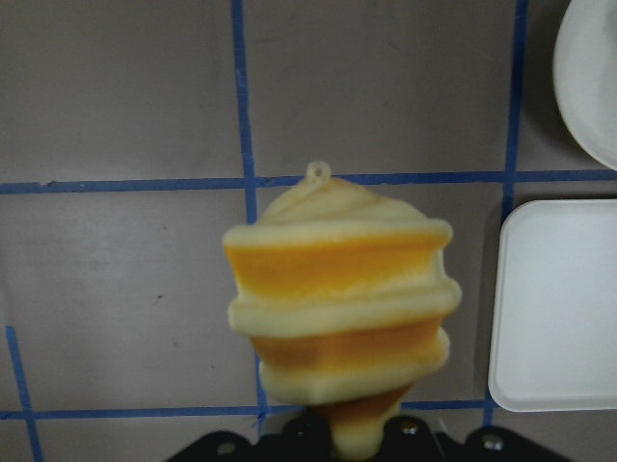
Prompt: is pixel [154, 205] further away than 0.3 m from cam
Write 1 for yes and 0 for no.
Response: 1

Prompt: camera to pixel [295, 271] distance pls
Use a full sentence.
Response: The range from the camera to pixel [295, 271] is 10.4 cm.

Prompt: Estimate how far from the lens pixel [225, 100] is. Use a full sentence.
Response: Seen from the camera, pixel [225, 100] lies at a depth of 38.9 cm.

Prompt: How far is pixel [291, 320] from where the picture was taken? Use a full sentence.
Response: Seen from the camera, pixel [291, 320] lies at a depth of 10.2 cm.

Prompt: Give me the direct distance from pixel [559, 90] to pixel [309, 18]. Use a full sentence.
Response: Pixel [309, 18] lies at a distance from pixel [559, 90] of about 21.5 cm.

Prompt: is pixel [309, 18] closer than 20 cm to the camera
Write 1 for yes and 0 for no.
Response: 0

